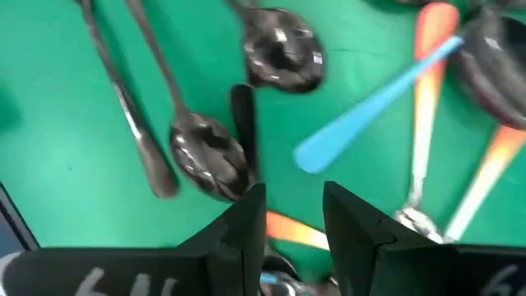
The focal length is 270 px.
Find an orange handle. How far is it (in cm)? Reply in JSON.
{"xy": [428, 49], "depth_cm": 14.9}
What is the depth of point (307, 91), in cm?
16.6
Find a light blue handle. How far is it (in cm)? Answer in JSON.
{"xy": [374, 104], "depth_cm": 16.3}
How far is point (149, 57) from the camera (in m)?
0.174
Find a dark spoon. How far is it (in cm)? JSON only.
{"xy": [208, 156], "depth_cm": 17.1}
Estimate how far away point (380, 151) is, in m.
0.170
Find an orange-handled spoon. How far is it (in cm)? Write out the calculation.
Pixel: (289, 232)
Endpoints: (293, 242), (300, 222)
Apparent size = √((300 - 293)² + (242 - 222)²) = 21 px
Actual size ≈ 1.6 cm
Distance = focal length · actual size / apparent size = 270 · 1.6 / 21 = 20.6 cm
